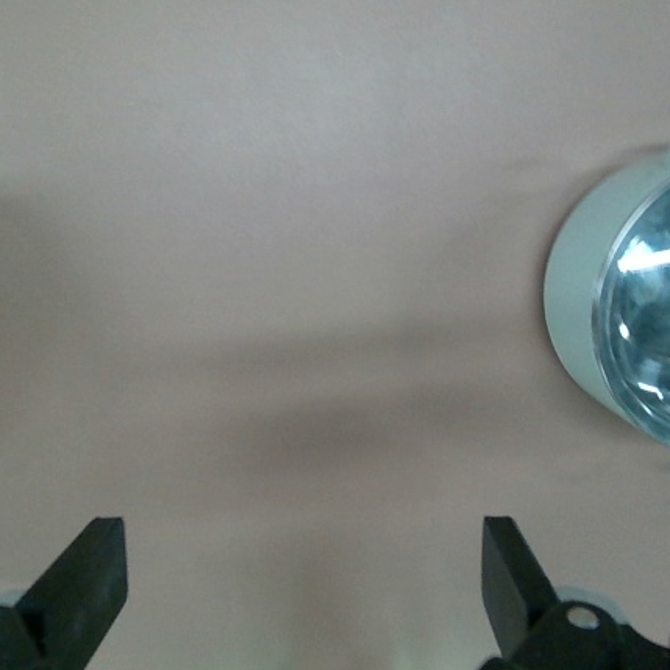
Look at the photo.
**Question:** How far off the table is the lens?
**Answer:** 571 millimeters.

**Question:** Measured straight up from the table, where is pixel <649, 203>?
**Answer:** 129 millimeters.

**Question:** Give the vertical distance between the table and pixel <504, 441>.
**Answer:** 0 millimeters.

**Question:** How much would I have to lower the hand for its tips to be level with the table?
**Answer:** 420 millimeters.

